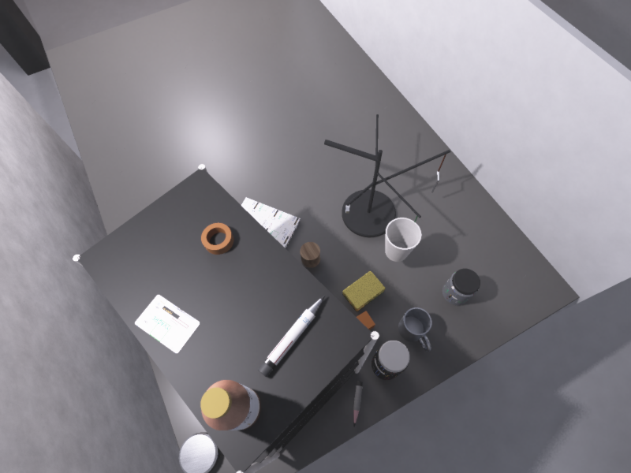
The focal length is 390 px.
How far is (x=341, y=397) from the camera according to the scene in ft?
3.04

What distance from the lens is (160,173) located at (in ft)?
4.01

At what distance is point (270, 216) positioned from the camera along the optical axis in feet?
3.71

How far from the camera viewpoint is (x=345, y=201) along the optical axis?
1.14 meters

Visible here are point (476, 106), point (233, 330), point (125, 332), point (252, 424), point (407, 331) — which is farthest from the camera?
point (125, 332)

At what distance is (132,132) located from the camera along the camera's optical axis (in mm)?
1299

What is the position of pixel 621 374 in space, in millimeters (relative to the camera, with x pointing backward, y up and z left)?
(-1643, -578, -1287)

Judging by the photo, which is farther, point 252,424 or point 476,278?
point 476,278

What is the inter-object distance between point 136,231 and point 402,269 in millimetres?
677

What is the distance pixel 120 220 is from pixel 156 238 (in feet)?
1.93

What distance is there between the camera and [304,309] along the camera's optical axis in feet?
1.96

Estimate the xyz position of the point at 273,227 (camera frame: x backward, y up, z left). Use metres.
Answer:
(-1.115, 0.026, 0.120)

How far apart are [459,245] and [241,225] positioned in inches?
26.60

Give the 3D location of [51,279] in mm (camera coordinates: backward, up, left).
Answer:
(-1103, -121, 744)

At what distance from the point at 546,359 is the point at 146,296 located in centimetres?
170.3

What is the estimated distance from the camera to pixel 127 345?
1396mm

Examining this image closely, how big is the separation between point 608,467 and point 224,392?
1784 mm

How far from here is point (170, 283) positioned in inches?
24.44

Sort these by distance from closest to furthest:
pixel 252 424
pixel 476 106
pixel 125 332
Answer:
pixel 252 424 < pixel 476 106 < pixel 125 332

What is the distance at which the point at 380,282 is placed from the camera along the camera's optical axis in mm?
1020

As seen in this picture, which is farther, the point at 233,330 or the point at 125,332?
the point at 125,332

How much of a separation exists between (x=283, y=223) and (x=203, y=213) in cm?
45.6
